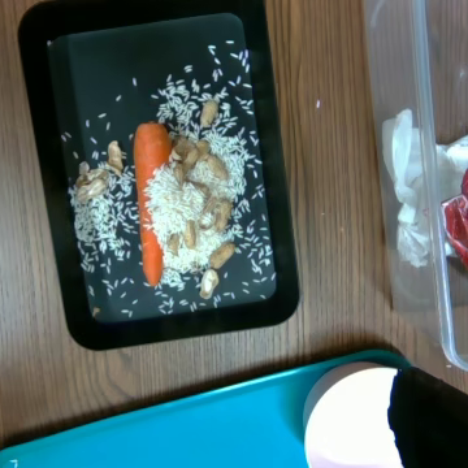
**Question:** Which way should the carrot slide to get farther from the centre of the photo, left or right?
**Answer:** Left.

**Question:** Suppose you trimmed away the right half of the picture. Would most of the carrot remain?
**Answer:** Yes.

